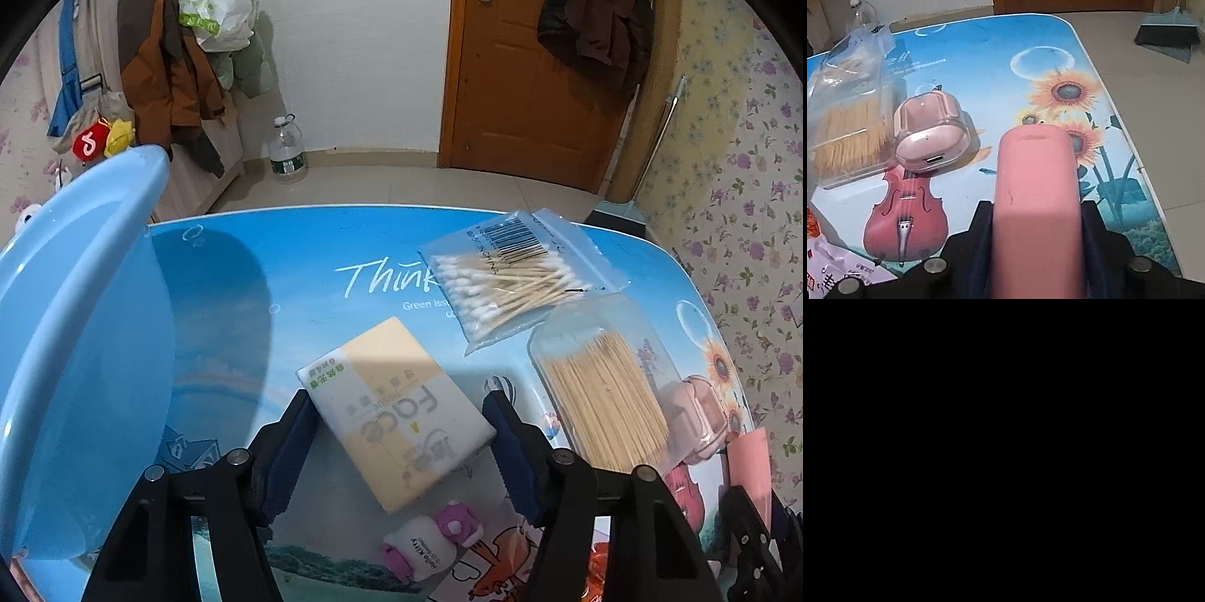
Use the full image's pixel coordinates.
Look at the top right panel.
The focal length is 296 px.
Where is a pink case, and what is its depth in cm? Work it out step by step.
Pixel: (1037, 220)
Edges: (992, 225), (1082, 225)
Size in the image = 1082 - 992 = 90 px
Real size ≈ 3.2 cm
Distance from the camera = focal length · real size / size in the image = 296 · 3.2 / 90 = 10.5 cm
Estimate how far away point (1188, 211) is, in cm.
72.6
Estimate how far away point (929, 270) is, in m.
0.07
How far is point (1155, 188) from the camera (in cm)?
78.9
